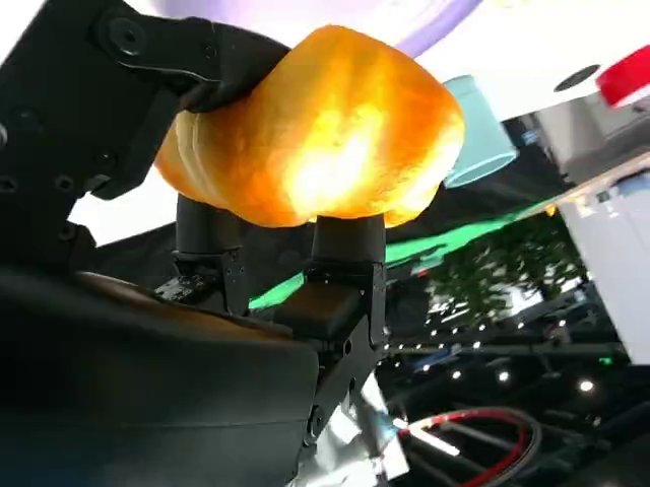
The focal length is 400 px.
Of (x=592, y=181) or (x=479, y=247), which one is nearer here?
(x=592, y=181)

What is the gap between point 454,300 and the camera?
12.997ft

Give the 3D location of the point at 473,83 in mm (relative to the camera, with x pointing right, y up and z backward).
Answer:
(153, 170, -408)

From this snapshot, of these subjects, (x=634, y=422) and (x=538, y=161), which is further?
(x=634, y=422)

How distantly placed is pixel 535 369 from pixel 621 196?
242.3cm

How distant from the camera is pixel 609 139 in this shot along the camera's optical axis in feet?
5.875

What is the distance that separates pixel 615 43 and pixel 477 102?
0.722 ft

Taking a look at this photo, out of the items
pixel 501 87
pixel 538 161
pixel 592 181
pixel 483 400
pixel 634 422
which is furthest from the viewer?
pixel 483 400

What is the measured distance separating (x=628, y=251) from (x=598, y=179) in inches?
29.64

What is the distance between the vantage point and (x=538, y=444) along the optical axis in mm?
3494

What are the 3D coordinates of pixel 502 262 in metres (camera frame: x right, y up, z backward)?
(1.620, -0.134, -3.638)

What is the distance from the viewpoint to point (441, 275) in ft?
13.060

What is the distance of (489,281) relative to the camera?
374.2cm

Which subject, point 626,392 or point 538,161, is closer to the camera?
point 538,161

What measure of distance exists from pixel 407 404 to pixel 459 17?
4645 mm

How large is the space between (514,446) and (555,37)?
4.084 metres

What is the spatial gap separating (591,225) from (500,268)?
4.841ft

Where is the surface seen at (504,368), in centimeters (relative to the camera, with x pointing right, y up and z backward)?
(181.4, -123.4, -401.6)

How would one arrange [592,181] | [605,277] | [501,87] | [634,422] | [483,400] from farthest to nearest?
[483,400] > [634,422] > [605,277] > [592,181] > [501,87]

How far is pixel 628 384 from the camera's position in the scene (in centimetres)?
342.6

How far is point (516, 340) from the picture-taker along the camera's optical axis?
3.977 metres

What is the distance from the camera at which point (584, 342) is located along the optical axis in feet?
11.970

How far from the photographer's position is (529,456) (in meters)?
3.439
